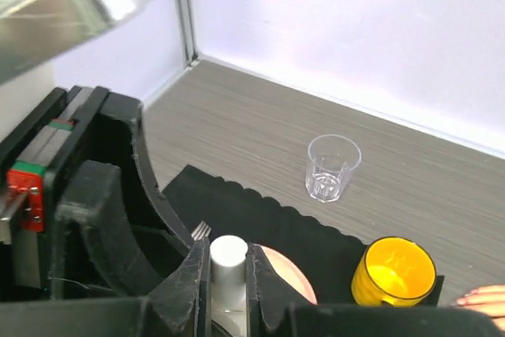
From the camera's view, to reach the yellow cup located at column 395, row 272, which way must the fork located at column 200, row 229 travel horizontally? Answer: Right
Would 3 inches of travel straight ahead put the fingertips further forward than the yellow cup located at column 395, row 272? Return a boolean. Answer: False
